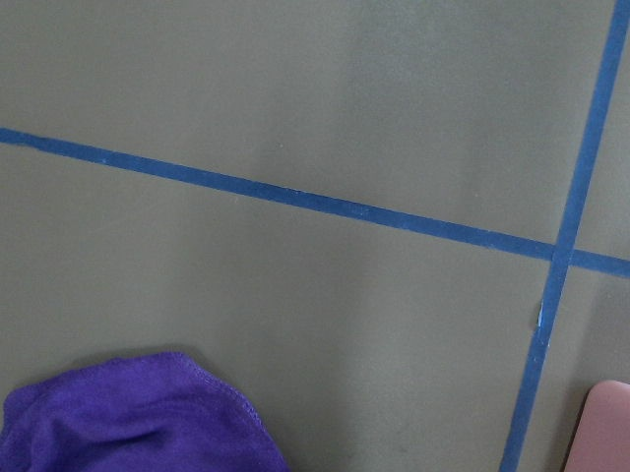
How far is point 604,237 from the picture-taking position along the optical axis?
0.260 metres

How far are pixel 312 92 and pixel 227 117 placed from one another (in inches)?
2.14

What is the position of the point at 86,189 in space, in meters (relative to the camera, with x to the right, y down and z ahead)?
(-0.148, -0.029, 0.293)

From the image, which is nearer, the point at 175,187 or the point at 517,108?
the point at 517,108

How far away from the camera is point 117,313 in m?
0.296

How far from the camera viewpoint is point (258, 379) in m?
0.288

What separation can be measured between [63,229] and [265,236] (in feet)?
0.440

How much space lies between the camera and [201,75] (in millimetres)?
281

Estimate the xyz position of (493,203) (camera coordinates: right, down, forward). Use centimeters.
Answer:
(10.4, -1.8, 26.6)

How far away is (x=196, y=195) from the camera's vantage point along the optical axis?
0.936 feet

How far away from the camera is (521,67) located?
0.261 meters

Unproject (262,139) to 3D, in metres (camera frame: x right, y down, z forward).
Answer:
(-0.033, -0.059, 0.279)

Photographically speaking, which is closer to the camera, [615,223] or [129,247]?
[615,223]

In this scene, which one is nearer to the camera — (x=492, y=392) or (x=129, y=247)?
(x=492, y=392)

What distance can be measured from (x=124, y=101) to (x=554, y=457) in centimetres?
34.1

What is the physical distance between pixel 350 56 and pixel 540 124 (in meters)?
0.117

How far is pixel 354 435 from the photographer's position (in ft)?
0.926

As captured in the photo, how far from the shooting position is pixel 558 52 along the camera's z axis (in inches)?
10.17

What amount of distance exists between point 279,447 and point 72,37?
293 millimetres

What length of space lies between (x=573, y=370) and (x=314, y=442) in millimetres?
161

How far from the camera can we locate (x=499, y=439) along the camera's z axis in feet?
0.892
